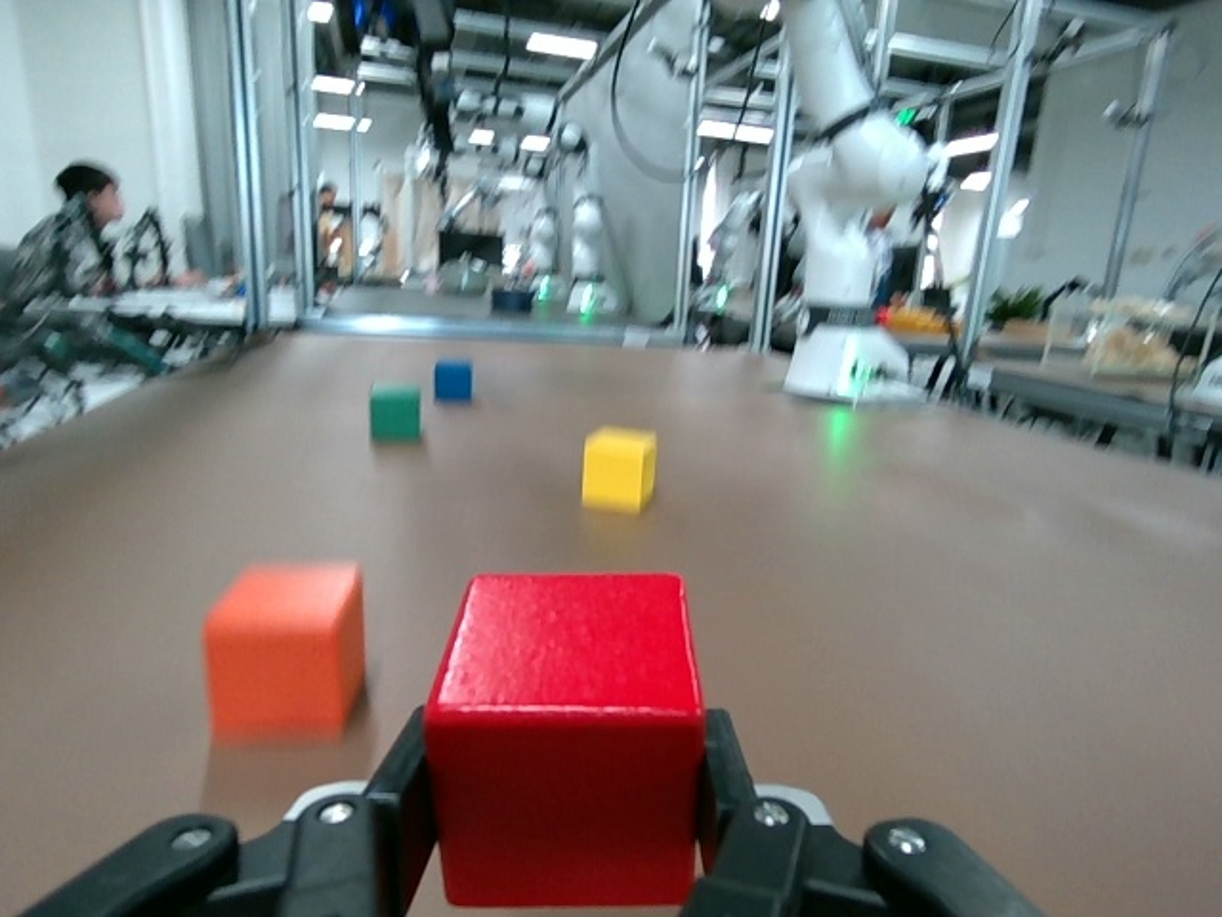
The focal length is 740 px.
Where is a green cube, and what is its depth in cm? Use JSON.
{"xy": [392, 402], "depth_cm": 75.7}
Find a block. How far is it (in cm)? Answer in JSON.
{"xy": [566, 705], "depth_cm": 12.6}
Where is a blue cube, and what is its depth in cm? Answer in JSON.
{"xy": [451, 377], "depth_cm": 99.4}
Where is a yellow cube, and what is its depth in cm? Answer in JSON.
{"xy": [621, 457], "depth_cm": 58.3}
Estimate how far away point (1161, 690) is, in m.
0.358
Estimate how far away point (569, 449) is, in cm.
76.9
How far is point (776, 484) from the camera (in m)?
0.686
